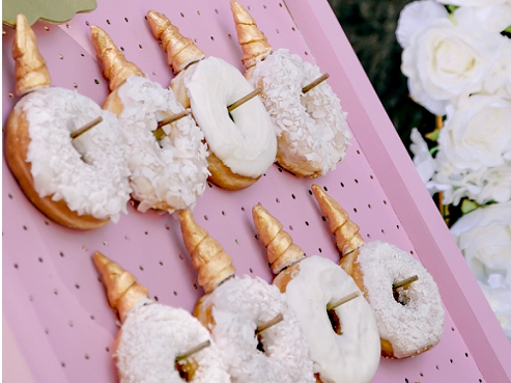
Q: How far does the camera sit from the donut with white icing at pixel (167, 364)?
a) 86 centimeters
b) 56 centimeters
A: a) 86 centimeters
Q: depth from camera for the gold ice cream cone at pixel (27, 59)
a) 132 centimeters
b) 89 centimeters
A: b) 89 centimeters
